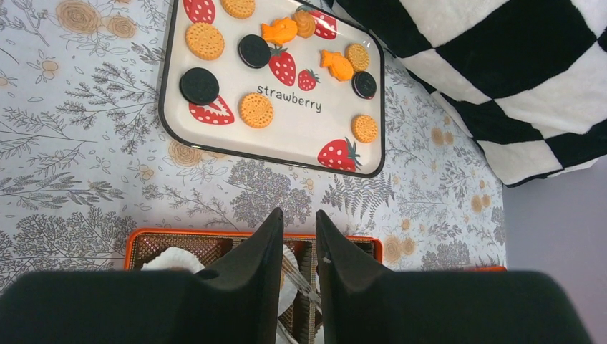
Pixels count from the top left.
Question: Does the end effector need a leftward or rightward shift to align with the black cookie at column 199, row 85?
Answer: left

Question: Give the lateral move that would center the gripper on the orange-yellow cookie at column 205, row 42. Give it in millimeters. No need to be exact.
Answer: left 126 mm

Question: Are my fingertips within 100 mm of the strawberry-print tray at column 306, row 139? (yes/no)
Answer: no

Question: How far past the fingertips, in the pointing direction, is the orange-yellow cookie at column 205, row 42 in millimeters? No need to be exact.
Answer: 303 mm

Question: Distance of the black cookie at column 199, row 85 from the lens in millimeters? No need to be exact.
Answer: 379 mm

